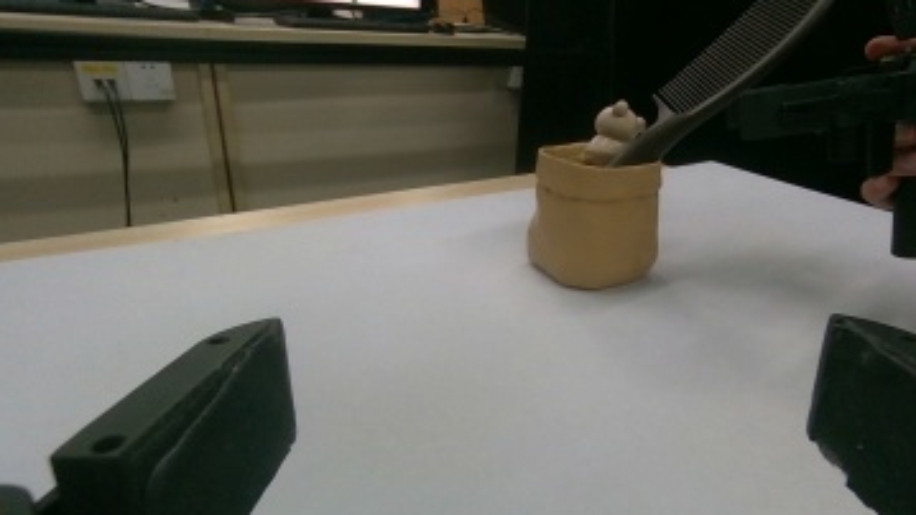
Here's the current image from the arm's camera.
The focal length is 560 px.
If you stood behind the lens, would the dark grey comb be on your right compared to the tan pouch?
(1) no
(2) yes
(2)

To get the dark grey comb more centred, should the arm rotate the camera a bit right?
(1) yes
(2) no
(1)

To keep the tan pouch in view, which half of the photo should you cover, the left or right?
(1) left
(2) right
(1)

